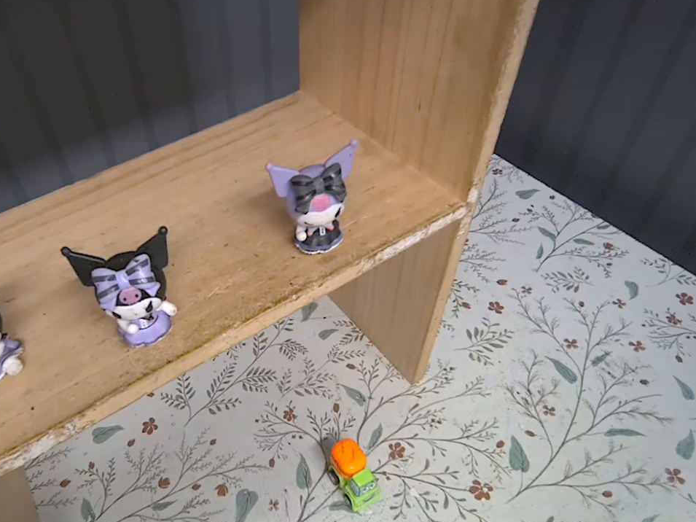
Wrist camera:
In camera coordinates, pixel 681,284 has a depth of 0.635 m.
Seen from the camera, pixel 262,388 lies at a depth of 0.497 m.
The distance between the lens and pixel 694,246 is 0.688 m.
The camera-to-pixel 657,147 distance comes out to 0.684 m.
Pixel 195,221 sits 0.342 m from the camera.
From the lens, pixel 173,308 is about 0.267 m away.
